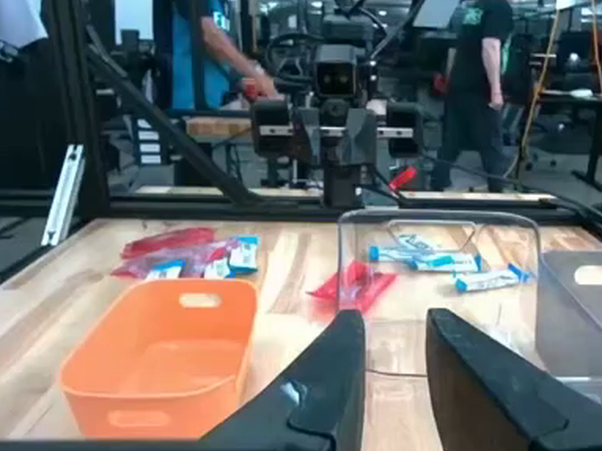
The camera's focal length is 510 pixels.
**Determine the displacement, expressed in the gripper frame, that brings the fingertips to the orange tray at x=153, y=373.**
I'd say 16.7 cm left, 16.8 cm down and 23.4 cm forward.

